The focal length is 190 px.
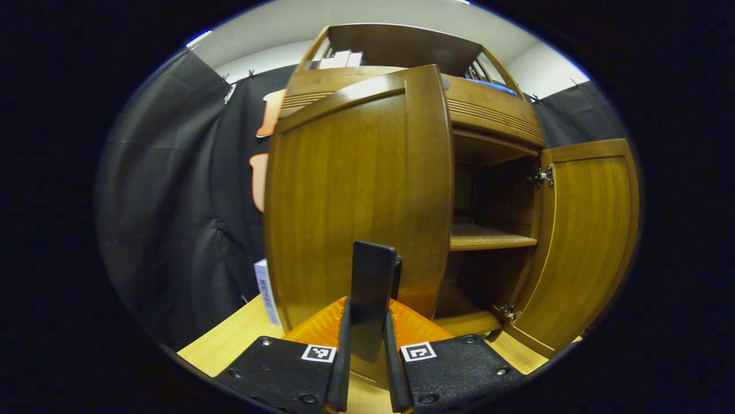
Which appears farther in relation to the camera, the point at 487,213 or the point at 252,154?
the point at 252,154

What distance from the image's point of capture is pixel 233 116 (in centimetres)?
69.1

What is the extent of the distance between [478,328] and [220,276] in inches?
43.87

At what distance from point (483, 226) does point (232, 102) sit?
56.11 inches

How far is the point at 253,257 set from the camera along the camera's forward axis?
2.731 ft

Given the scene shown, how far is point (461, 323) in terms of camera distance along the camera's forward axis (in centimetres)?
38.1

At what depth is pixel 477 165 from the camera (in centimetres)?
54.7

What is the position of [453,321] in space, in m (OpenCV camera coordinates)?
(0.258, 0.368, 0.402)

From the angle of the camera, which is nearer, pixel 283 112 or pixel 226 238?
pixel 283 112

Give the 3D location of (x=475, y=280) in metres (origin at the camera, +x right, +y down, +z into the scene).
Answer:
(0.391, 0.285, 0.530)

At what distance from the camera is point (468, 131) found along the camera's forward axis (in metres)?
0.25

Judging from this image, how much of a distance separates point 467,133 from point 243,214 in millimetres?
973

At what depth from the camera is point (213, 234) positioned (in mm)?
681

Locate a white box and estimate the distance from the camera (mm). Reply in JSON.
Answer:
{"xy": [265, 291], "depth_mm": 423}

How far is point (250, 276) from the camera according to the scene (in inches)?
32.94

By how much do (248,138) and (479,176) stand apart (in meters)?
1.03

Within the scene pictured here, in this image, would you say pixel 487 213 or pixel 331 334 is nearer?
pixel 331 334

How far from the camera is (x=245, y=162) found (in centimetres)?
73.2
